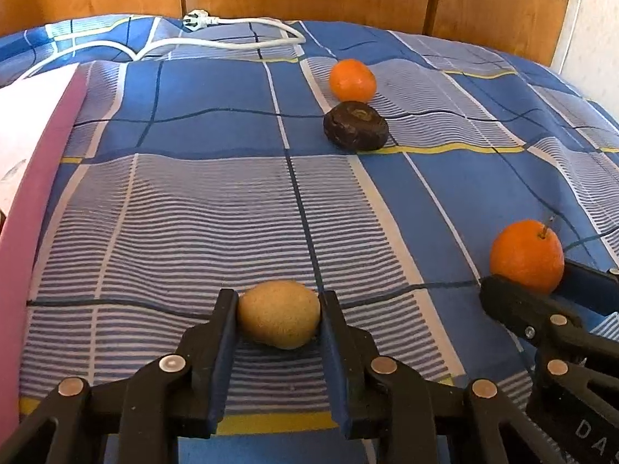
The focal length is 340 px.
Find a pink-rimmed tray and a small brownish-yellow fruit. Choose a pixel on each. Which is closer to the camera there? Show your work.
Pink-rimmed tray: at (10, 134), depth: about 21.1 cm
Small brownish-yellow fruit: at (279, 313), depth: about 10.2 cm
Comparison: 10.2 < 21.1
Closer to the camera: small brownish-yellow fruit
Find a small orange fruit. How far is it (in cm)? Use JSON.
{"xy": [527, 250], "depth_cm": 11.1}
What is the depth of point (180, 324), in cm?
11.8
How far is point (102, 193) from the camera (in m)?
0.168
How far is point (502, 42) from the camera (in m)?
0.476
